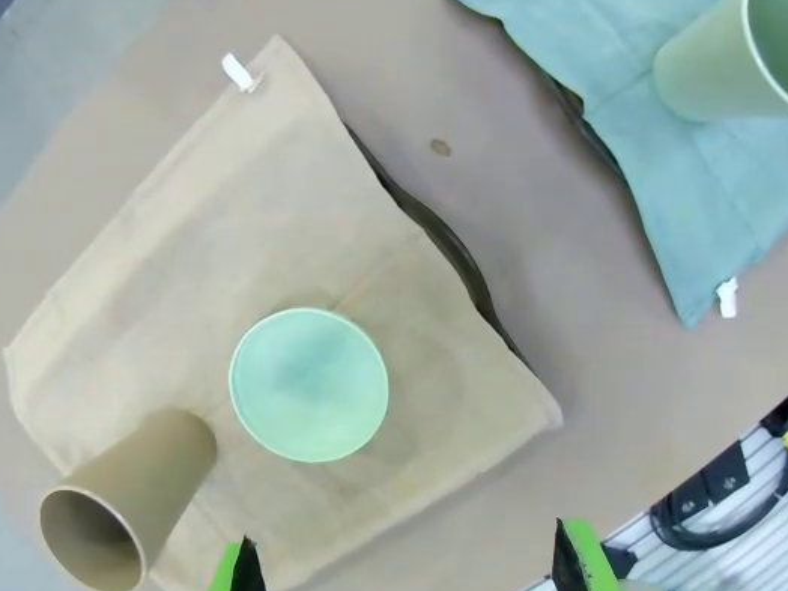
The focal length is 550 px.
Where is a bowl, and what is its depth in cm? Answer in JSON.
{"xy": [307, 382], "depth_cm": 38.1}
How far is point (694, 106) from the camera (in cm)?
30.6
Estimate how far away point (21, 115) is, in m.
1.234
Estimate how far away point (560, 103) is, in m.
0.359
